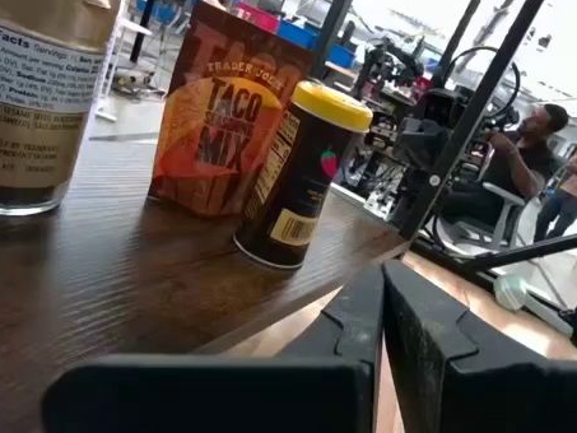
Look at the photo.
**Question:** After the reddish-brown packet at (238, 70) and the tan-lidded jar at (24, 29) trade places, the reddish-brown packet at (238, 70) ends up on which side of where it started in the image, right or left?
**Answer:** Left.

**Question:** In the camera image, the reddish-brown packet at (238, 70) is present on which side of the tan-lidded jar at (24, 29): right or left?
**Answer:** Right.

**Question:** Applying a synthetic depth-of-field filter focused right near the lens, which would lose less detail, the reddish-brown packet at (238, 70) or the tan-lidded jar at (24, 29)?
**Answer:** The tan-lidded jar.

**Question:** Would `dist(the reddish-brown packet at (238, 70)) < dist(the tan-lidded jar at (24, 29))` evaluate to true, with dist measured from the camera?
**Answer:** No.

